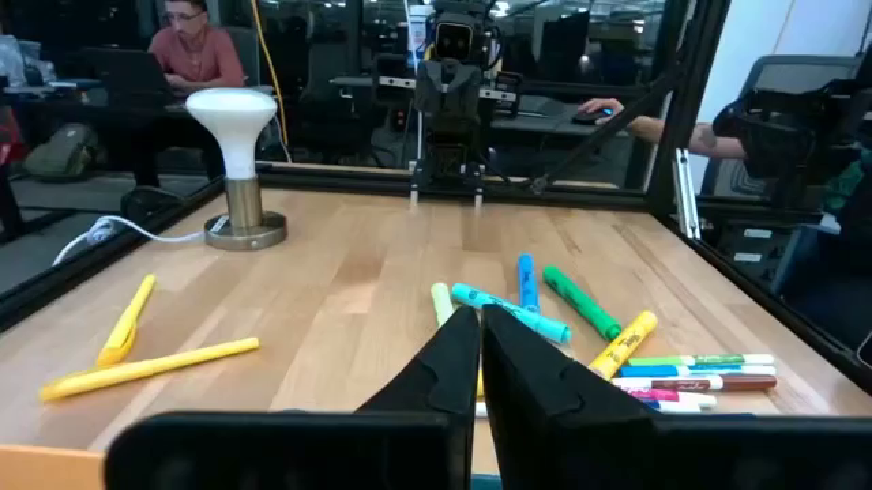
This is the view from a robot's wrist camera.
Relative to my fingertips, how far to the side is the yellow marker seen at x=76, y=383? Tell me briefly. Roughly 26.5 cm left for the yellow marker seen at x=76, y=383.
In the gripper frame, how far must I translate up or down so I'm aligned with the pale green marker seen at x=755, y=360? Tell me briefly. 16.1 cm down in the tool frame.
In which direction and by how much should the end effector translate sideways to align with the green highlighter? Tell me briefly. Looks like 14.5 cm right.
How far across, left or right, is the pale green marker seen at x=755, y=360 from the jaws? Reply in plain English. Roughly 25.9 cm right for the pale green marker seen at x=755, y=360.
how far is the yellow marker seen at x=76, y=383 off the gripper line vertically in the hand cam
Tell me briefly. Roughly 13.7 cm down.
